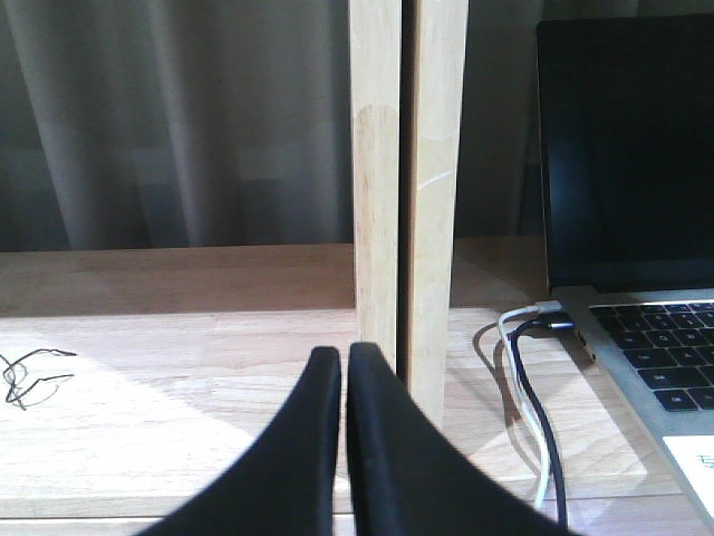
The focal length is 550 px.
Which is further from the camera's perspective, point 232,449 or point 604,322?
point 604,322

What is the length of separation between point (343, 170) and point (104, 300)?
0.907 ft

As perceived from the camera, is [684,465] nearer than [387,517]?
No

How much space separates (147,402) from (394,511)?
0.328 meters

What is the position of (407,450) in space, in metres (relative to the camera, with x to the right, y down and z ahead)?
(0.009, 0.028, 0.077)

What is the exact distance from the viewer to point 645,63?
1.475 ft

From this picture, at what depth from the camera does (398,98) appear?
0.704 feet

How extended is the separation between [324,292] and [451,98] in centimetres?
28.8

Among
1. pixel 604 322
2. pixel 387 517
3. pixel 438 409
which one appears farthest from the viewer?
pixel 604 322

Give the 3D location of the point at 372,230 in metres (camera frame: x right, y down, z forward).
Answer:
(0.011, -0.006, 0.230)

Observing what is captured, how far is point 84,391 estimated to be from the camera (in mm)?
365

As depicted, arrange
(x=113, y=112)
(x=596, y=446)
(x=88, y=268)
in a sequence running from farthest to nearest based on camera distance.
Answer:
(x=113, y=112)
(x=88, y=268)
(x=596, y=446)

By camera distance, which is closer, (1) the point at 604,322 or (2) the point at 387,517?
(2) the point at 387,517

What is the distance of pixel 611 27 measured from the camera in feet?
1.482

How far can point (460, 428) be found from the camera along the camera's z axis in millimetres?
330

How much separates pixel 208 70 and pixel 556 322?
1.326 feet

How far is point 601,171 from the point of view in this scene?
0.448 m

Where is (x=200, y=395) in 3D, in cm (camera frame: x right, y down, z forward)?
(-9.3, 9.7, 35.7)

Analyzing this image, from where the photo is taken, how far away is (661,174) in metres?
0.448

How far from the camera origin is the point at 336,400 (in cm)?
9.3

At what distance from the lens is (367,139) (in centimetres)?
21.3

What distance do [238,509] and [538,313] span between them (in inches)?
15.95

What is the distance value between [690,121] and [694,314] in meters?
0.157
